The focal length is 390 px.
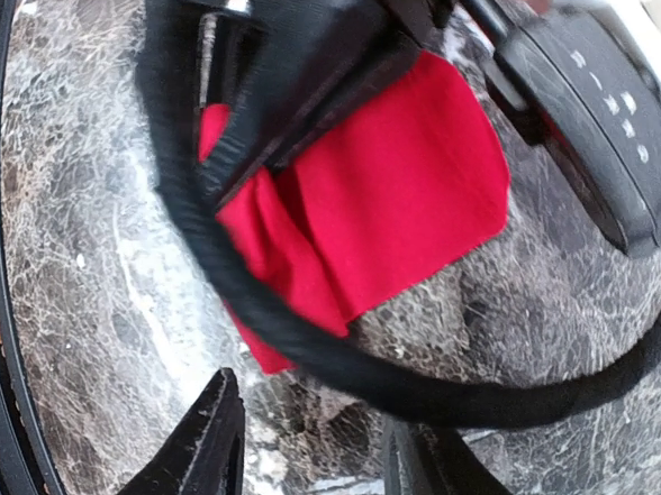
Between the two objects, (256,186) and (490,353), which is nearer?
(256,186)

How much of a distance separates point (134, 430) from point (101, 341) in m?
0.036

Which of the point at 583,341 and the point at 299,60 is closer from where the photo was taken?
the point at 299,60

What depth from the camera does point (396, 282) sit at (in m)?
0.127

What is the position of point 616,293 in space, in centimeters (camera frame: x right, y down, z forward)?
(12.3, 1.9, 13.4)

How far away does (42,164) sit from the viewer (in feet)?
0.414

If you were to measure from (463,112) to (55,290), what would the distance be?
17.0 cm

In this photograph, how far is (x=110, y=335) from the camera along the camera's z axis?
0.403ft

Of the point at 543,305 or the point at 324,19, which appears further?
the point at 543,305

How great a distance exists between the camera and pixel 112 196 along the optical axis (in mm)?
127

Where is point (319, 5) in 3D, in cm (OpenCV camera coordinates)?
(-0.1, -4.4, 6.1)

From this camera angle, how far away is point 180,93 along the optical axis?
0.310 feet

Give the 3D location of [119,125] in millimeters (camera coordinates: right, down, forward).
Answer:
(-81, -48, 129)

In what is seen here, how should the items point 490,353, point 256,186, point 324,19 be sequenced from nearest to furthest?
point 324,19
point 256,186
point 490,353

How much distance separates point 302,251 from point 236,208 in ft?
0.076

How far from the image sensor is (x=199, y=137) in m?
0.104

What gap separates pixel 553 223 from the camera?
135 millimetres

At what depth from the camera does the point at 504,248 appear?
0.133 meters

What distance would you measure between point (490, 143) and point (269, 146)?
86 mm

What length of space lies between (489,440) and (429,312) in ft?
0.190

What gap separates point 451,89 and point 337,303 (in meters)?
0.090

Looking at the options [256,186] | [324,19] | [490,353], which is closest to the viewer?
[324,19]

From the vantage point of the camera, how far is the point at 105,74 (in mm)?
130
